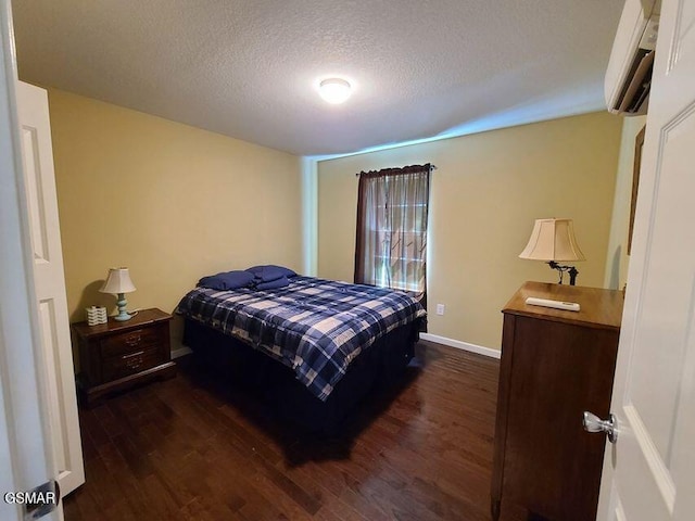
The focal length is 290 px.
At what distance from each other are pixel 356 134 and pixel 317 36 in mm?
1597

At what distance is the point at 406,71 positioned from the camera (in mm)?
1930

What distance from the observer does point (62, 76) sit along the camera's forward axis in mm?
2064

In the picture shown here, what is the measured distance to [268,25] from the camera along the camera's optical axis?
154cm

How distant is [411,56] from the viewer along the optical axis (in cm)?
178

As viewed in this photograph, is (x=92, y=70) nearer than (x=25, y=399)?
No

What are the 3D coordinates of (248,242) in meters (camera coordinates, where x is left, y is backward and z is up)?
(1.24, -3.69, 0.22)

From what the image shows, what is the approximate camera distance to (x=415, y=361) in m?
3.03

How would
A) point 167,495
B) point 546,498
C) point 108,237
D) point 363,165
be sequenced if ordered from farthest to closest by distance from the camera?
point 363,165 > point 108,237 > point 167,495 > point 546,498

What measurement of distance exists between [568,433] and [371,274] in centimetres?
284

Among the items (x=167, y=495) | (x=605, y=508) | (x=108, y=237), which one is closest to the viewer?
(x=605, y=508)

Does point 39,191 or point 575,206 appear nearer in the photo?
point 39,191

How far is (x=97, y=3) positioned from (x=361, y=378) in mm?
2580

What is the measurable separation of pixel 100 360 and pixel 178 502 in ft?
4.43

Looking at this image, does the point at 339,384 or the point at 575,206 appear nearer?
the point at 339,384

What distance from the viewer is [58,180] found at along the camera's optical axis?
228 centimetres

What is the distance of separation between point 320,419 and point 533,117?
308cm

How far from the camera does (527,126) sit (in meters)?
2.83

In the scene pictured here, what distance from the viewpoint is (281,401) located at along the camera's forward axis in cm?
211

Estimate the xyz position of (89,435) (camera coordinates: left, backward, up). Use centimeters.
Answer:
(166, -189, -113)

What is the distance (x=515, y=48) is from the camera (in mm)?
1687

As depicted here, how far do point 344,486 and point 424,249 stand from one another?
2.52 meters

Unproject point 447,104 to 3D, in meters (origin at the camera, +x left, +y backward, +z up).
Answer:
(-0.83, -2.43, 1.29)
